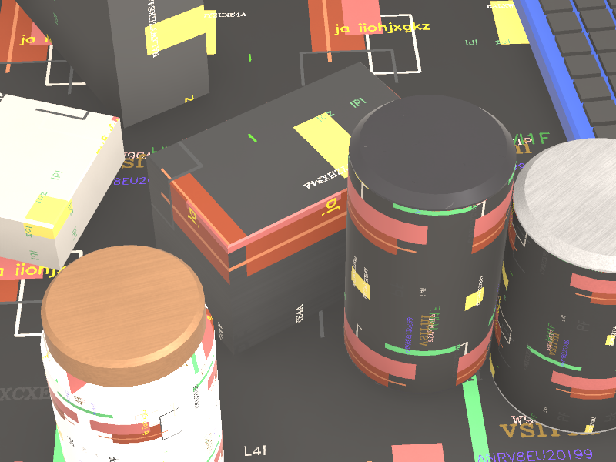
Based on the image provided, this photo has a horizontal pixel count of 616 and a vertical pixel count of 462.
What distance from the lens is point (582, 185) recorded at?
550 mm

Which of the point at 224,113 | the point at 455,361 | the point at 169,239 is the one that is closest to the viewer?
the point at 455,361

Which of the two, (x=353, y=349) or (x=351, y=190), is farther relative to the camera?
(x=353, y=349)

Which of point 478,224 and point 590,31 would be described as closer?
point 478,224

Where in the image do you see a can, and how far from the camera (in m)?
(425,240), 0.542 m

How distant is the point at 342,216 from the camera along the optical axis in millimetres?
614

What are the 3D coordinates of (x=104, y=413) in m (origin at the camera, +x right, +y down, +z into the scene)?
(-0.074, 0.066, 0.508)

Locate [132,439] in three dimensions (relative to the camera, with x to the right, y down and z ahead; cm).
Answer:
(-6.5, 7.7, 51.9)

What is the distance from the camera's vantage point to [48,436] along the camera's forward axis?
60.1 cm

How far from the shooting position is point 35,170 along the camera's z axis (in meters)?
0.673

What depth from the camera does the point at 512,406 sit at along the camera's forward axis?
607mm

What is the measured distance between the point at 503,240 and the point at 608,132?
0.167 metres

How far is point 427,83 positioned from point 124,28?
0.172 metres

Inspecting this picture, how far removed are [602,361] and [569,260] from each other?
0.187 ft

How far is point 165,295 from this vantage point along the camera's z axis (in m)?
0.514

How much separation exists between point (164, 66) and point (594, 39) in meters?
0.234

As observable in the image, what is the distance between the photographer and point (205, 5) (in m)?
0.814

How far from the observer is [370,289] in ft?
1.891

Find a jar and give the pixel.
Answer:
[132,359]
